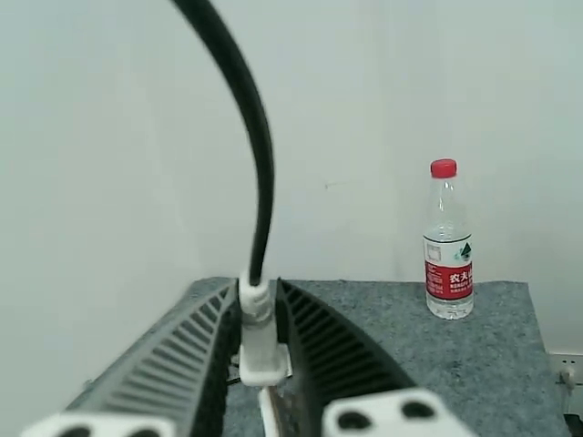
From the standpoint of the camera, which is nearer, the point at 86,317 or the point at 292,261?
the point at 86,317

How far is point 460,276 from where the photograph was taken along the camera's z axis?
1.857 feet

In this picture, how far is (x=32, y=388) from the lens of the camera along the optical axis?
540mm

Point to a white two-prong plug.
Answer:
[257,340]

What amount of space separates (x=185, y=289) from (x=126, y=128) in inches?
13.08

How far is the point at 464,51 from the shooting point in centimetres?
56.5

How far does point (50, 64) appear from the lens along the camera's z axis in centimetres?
58.9

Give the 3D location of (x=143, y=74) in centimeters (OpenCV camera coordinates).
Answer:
(-25.2, -25.1, 71.2)

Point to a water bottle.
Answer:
[448,240]

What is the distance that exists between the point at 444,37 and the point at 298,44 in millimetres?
208

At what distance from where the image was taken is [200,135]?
28.87 inches

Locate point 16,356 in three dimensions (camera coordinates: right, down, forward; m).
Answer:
(-0.348, 0.175, 0.525)

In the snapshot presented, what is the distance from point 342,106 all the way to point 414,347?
0.368m

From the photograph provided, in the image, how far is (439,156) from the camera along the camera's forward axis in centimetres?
62.8

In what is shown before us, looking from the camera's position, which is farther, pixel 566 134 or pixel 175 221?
pixel 175 221

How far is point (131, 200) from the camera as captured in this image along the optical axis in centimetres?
71.9

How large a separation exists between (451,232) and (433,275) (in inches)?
2.72

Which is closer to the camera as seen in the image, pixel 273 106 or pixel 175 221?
pixel 273 106

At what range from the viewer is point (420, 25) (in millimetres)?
568
